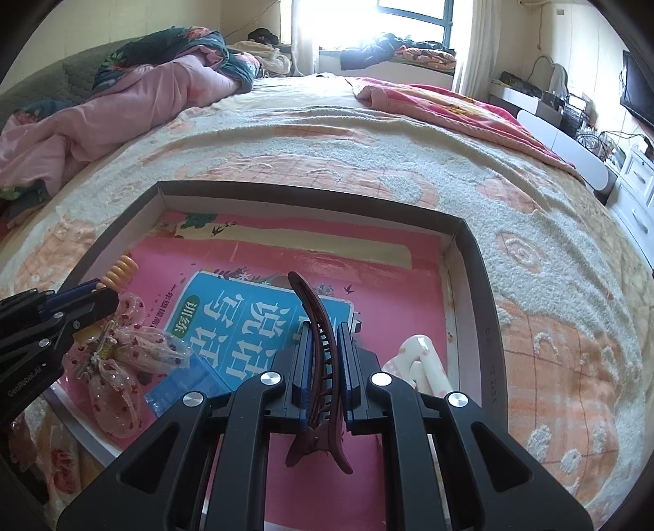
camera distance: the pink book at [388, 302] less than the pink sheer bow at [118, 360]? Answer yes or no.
No
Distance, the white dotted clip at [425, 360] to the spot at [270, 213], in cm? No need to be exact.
~17 cm
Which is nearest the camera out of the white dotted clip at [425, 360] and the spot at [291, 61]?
The white dotted clip at [425, 360]
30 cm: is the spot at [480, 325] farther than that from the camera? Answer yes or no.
No
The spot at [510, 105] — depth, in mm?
~1459 mm
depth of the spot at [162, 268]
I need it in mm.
~180 mm
